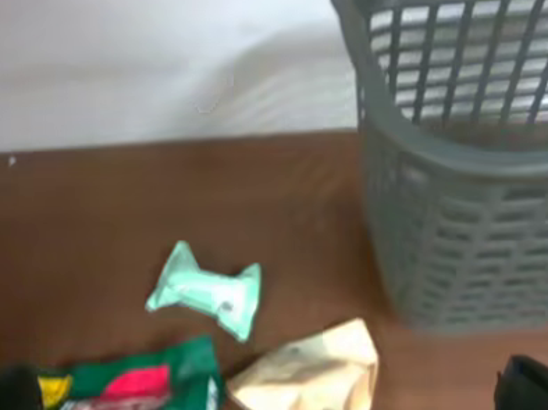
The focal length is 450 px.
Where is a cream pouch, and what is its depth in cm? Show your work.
Pixel: (319, 389)
Edges: (235, 402), (374, 395)
Size in the image = sqrt((374 - 235)**2 + (402 - 395)**2) = 139 px
Actual size ~ 12.8 cm
Distance = focal length * actual size / size in the image = 450 * 12.8 / 139 = 41.4 cm
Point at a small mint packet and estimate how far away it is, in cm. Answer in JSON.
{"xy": [203, 292], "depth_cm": 48.3}
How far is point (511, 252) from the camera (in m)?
0.34
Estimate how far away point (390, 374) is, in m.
0.45
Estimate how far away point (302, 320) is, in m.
0.50
